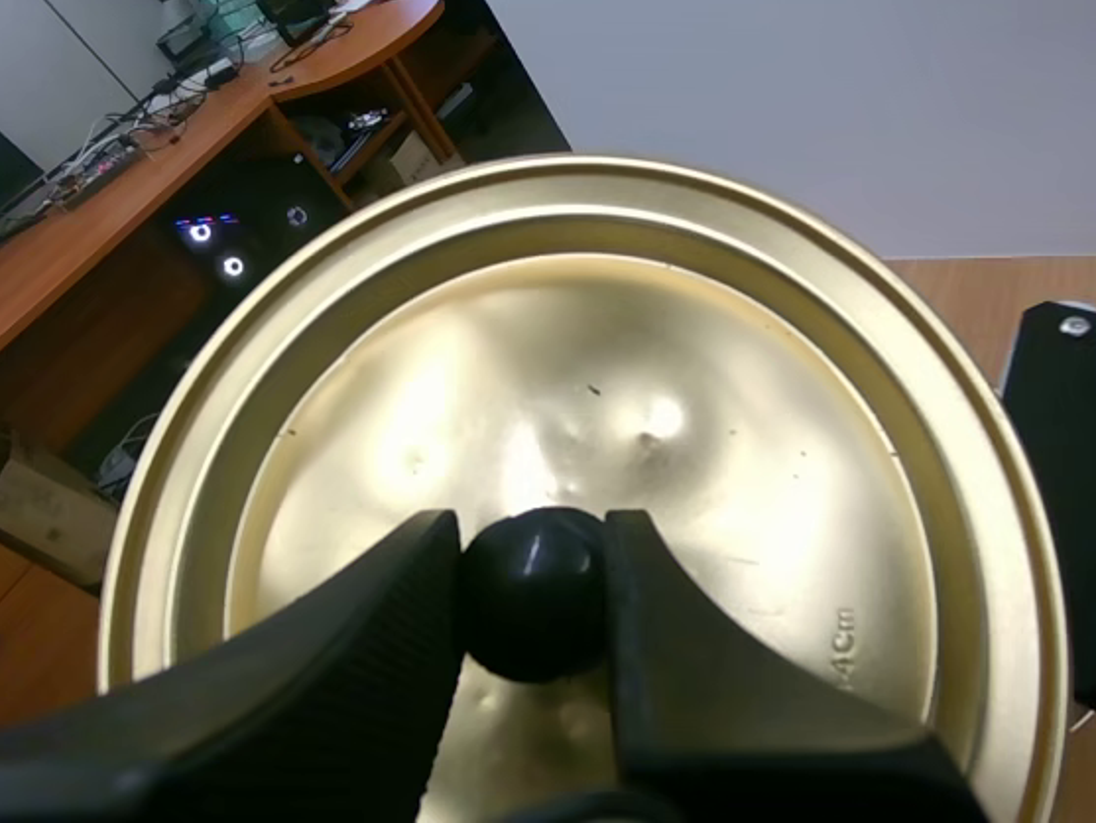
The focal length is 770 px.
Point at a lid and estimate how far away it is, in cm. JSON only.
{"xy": [587, 331], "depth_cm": 15.0}
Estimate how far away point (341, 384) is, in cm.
15.1
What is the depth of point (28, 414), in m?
2.016
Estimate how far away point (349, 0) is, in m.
2.281
